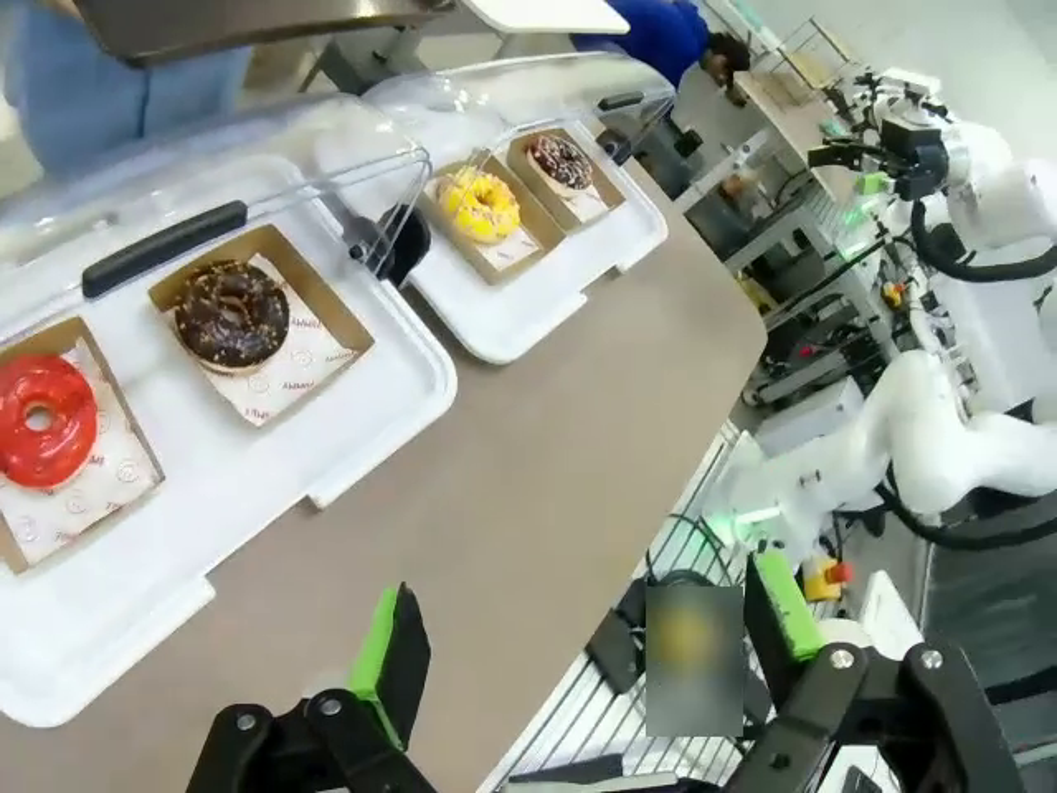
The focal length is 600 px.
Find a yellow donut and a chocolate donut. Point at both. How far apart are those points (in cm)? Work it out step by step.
Yellow donut: at (479, 202), depth ≈ 62.7 cm
Chocolate donut: at (233, 313), depth ≈ 42.3 cm
Difference in the image plane ≈ 23.0 cm
Depth difference = 62.7 - 42.3 = 20.4 cm
Total distance = sqrt(difference in the image plane^2 + depth difference^2) = sqrt(23.0^2 + 20.4^2) = 30.7 cm
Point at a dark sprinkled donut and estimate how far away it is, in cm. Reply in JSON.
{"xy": [555, 156], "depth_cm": 72.8}
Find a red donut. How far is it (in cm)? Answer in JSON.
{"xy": [38, 458], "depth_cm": 29.3}
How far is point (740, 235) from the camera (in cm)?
227.3
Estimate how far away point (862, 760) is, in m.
0.780
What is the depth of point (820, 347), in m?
2.314
